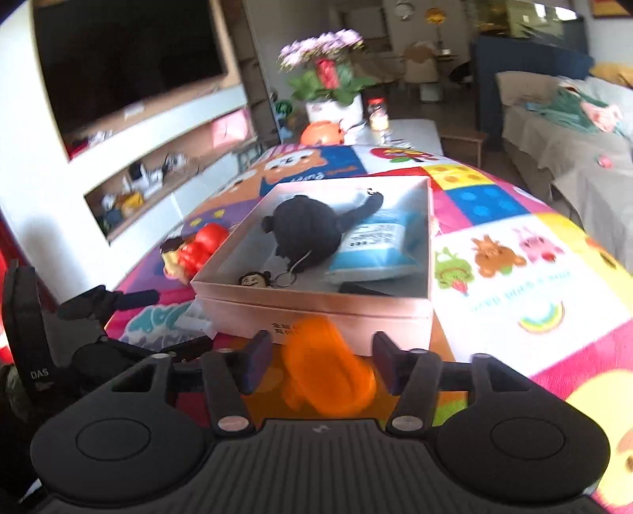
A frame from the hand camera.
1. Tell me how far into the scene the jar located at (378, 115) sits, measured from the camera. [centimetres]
115.8 cm
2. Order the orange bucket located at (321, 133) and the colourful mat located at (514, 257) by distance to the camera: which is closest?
the colourful mat
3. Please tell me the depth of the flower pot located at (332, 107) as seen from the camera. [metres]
1.122 m
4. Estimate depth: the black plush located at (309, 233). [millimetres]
299 mm
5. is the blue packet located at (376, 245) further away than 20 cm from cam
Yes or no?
yes
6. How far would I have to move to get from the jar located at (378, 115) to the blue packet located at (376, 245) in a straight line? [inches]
43.8 in
